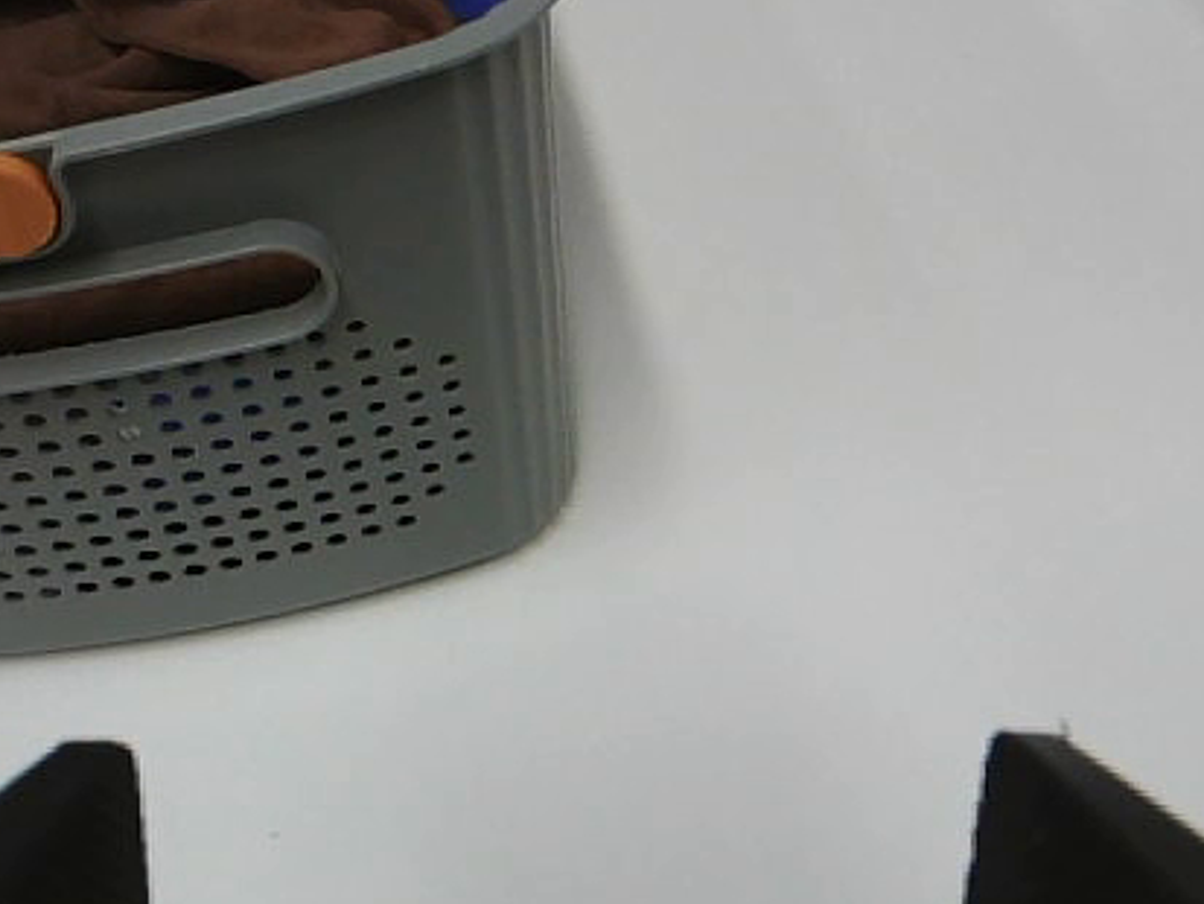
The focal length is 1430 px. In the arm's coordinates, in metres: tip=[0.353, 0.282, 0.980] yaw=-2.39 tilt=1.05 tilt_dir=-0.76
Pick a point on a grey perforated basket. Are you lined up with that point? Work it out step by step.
Grey perforated basket: pixel (214, 450)
Spot straight below the gripper: below the image
Gap right in the image ≈ -0.101 m
Gap up in the image ≈ 0.186 m
Image right, in the arm's axes = (cos(yaw), sin(yaw)) = (cos(-2.39), sin(-2.39)) = (-0.731, -0.683)
Image up, in the arm's axes = (-sin(yaw), cos(yaw)) = (0.683, -0.731)
Move = gap right × image right + gap up × image up = -0.101 × (-0.731, -0.683) + 0.186 × (0.683, -0.731) = (0.201, -0.067) m
New position = tip + move = (0.353, 0.282) + (0.201, -0.067) = (0.554, 0.215) m
Length of the move = √(0.201² + (-0.067)²) = 0.212 m
Lined up (within 0.02 m)? 0.212 ≥ 0.02, so no
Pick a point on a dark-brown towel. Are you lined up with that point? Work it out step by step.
Dark-brown towel: pixel (126, 7)
Spot straight below the gripper: below the image
Gap right in the image ≈ -0.159 m
Gap up in the image ≈ 0.383 m
Image right, in the arm's axes = (cos(yaw), sin(yaw)) = (cos(-2.39), sin(-2.39)) = (-0.731, -0.683)
Image up, in the arm's axes = (-sin(yaw), cos(yaw)) = (0.683, -0.731)
Move = gap right × image right + gap up × image up = -0.159 × (-0.731, -0.683) + 0.383 × (0.683, -0.731) = (0.378, -0.171) m
New position = tip + move = (0.353, 0.282) + (0.378, -0.171) = (0.731, 0.111) m
Length of the move = √(0.378² + (-0.171)²) = 0.415 m
Lined up (within 0.02 m)? 0.415 ≥ 0.02, so no
